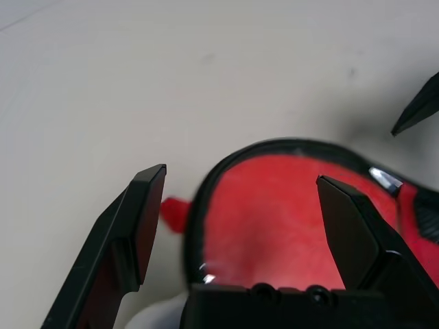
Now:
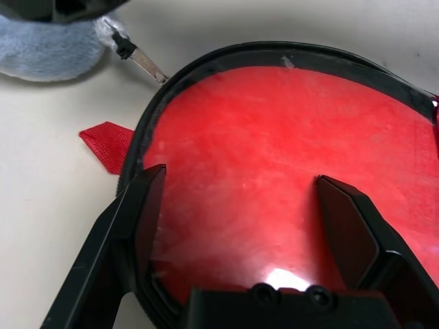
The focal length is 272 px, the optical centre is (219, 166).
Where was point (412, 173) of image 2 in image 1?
hidden
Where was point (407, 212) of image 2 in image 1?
hidden
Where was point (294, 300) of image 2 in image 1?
on the gripper
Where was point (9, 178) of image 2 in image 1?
hidden
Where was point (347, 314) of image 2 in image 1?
on the gripper
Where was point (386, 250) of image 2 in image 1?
on the gripper
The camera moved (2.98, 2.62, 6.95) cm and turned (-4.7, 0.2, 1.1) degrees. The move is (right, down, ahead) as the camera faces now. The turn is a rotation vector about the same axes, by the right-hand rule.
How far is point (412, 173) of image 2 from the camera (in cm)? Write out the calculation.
In image 1: hidden, so can't triangulate
Estimated depth ≈ 13.4 cm
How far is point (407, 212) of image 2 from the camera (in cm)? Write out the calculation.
In image 1: hidden, so can't triangulate
Estimated depth ≈ 12.5 cm
